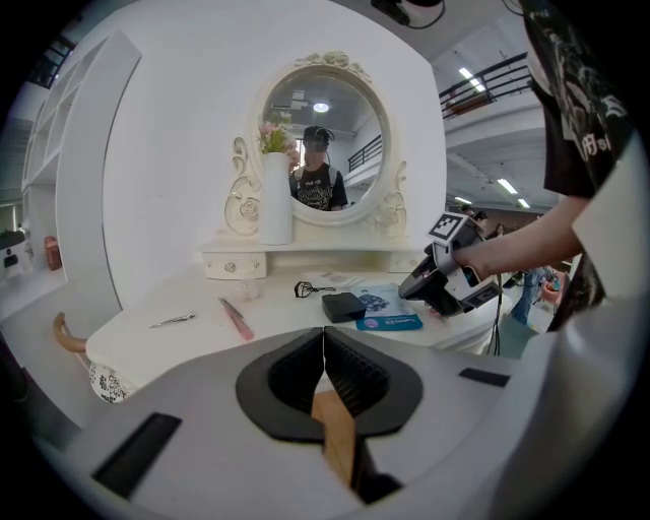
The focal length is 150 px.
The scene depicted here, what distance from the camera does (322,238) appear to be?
52.5cm

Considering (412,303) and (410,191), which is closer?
(412,303)

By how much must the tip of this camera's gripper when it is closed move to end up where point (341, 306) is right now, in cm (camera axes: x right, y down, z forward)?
(2.5, 3.5, 14.8)

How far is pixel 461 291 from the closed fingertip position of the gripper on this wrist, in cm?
20.0

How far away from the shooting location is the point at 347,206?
1.722 feet

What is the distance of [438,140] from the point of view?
557 millimetres

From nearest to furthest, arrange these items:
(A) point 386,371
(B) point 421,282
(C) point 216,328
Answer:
1. (A) point 386,371
2. (C) point 216,328
3. (B) point 421,282

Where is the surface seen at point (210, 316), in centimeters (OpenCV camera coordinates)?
(-19.4, 10.5, 22.1)

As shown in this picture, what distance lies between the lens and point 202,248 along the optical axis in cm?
34.1

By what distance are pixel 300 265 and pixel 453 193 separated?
5216 mm

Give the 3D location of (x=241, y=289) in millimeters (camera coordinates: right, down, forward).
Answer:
(-161, 68, 278)

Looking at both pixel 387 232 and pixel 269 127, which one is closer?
pixel 269 127

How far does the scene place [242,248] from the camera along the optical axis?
0.364m

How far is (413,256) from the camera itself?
1.594 ft

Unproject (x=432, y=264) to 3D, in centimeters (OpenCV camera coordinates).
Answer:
(19.4, 1.6, 23.8)

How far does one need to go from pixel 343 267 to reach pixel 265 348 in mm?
463

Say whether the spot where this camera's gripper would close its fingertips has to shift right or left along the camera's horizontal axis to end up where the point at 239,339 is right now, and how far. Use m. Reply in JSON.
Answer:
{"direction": "left", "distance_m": 0.126}

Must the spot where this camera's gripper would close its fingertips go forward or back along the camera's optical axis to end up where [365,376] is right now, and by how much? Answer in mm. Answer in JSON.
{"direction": "back", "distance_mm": 48}

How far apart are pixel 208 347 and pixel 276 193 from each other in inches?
14.04

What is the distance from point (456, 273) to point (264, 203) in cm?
43.5

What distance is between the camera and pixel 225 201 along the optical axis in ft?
1.377

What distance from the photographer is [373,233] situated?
0.561 meters

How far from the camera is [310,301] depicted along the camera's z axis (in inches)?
11.94

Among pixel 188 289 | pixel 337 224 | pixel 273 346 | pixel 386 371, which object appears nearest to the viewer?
pixel 386 371

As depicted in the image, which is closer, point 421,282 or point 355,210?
point 421,282

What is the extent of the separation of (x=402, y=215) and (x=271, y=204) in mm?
496

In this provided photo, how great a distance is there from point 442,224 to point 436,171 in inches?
23.79
